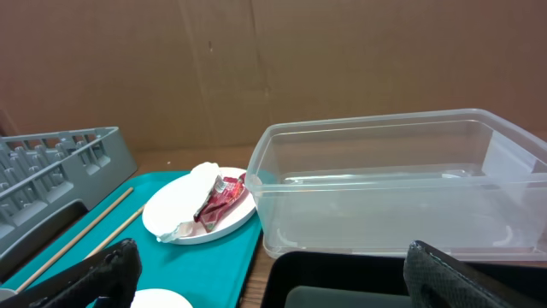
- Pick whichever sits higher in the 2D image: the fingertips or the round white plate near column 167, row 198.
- In the 2D image, the round white plate near column 167, row 198 appears higher than the fingertips.
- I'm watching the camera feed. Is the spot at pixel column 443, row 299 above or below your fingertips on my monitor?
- The spot at pixel column 443, row 299 appears below the fingertips in the photo.
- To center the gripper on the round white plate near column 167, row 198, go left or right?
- Left!
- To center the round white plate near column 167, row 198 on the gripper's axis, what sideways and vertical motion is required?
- Move 171 mm left and 185 mm down.
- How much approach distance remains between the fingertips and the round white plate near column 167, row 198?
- It's 310 mm.
